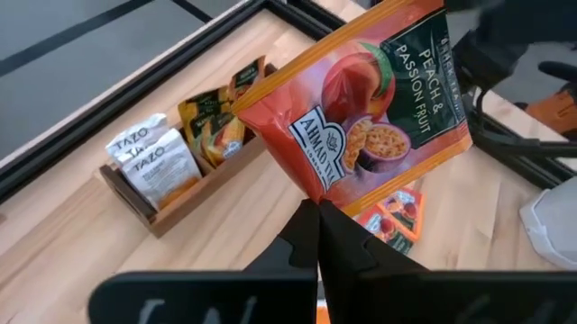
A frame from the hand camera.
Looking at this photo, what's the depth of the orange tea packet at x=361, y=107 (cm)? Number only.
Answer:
10.1
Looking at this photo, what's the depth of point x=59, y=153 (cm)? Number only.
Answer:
32.2
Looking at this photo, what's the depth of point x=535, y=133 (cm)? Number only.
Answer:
59.0
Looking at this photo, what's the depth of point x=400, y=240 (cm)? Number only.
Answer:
38.8
